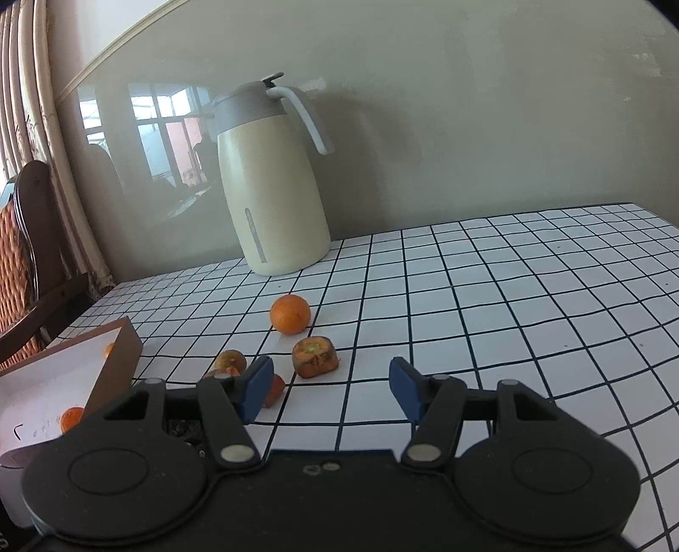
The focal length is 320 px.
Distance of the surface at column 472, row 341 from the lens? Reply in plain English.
Approximately 23.0 cm.
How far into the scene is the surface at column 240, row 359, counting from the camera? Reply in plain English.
Roughly 25.5 cm from the viewpoint.
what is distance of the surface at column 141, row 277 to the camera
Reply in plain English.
67.5 cm, roughly.
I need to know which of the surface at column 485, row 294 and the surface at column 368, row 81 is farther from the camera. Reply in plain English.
That would be the surface at column 368, row 81.
